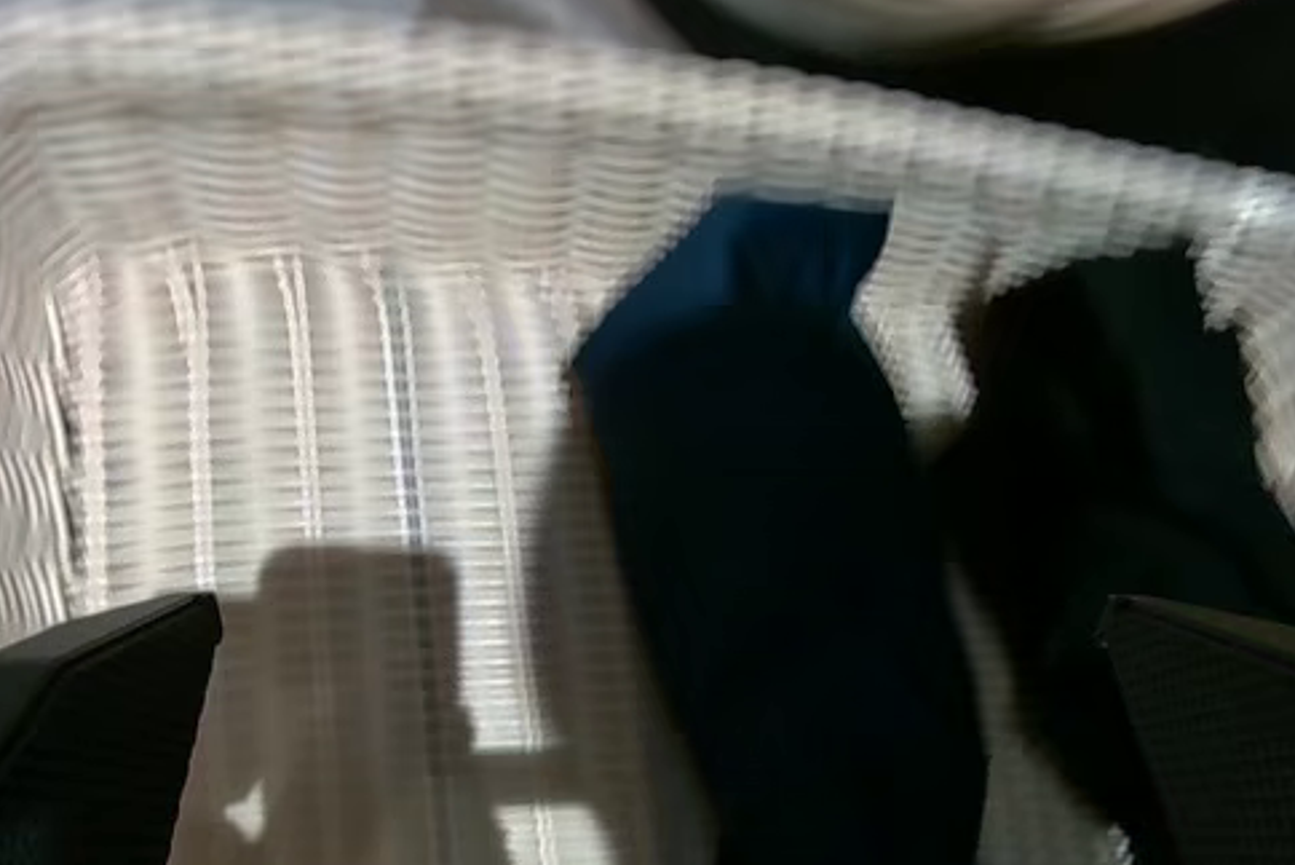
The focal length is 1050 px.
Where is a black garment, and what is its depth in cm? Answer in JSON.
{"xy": [1101, 472], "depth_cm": 29.9}
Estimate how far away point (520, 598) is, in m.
0.277
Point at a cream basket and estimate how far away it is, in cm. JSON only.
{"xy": [215, 293], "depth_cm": 26.4}
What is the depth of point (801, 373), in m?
0.269
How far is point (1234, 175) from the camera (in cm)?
34.7
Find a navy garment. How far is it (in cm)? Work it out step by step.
Location: (779, 547)
Edges: (672, 708), (964, 666)
Span in the image = sqrt((964 - 672)^2 + (708 - 666)^2) = 295 px
Actual span ≈ 7.8 cm
Distance = focal length * actual span / span in the image = 1050 * 7.8 / 295 = 27.8 cm
